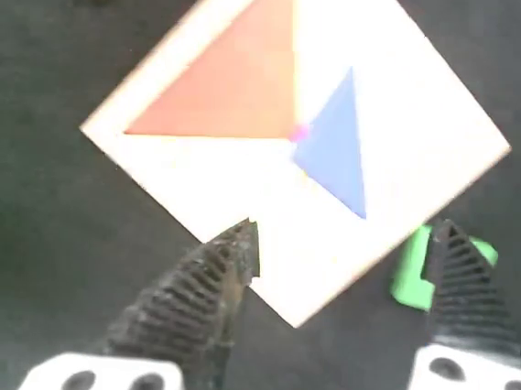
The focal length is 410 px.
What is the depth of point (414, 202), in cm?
18.2
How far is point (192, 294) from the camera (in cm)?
9.3
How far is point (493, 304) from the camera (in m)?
0.09
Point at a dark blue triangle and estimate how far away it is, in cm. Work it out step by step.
Pixel: (335, 142)
Endpoints: (296, 148), (358, 142)
Size in pixels = sqrt((358 - 296)**2 + (148 - 142)**2) = 62 px
Actual size ~ 2.7 cm
Depth = focal length * actual size / size in pixels = 410 * 2.7 / 62 = 17.9 cm
